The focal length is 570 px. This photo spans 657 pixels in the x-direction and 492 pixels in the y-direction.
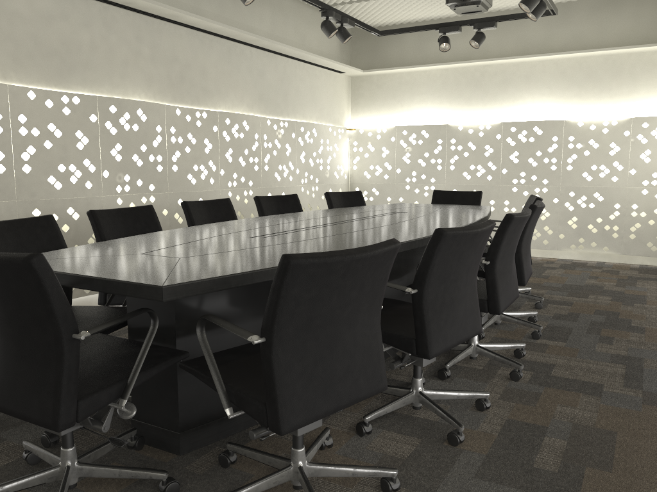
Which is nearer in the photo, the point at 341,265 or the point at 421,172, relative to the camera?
the point at 341,265

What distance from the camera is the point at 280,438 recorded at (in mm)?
2008

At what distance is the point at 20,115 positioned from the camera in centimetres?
332

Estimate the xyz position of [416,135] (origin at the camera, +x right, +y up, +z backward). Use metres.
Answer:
(0.99, 1.24, -6.37)

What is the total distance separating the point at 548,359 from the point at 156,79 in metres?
3.27

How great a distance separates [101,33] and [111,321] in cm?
295

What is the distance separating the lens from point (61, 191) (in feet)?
11.5

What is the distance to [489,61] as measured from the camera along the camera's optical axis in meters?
5.82

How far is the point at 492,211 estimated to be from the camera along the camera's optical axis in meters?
6.21

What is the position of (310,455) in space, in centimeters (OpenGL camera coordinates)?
(-6, -64, -173)

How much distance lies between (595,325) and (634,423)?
55.2 inches

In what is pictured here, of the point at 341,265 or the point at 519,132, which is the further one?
the point at 519,132

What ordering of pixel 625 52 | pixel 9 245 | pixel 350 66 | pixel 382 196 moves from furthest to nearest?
pixel 382 196 → pixel 350 66 → pixel 625 52 → pixel 9 245

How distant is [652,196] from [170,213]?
14.3 ft

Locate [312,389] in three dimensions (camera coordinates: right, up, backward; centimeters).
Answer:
(-4, -36, -143)

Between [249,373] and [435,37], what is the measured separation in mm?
5588

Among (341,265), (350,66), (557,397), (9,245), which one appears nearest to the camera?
(341,265)

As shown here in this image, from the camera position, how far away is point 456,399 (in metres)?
2.35

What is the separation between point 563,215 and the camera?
5726 millimetres

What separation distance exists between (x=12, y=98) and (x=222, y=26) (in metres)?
1.74

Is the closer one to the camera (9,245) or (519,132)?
(9,245)

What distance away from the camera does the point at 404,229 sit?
272 cm

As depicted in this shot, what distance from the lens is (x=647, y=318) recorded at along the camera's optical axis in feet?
11.8
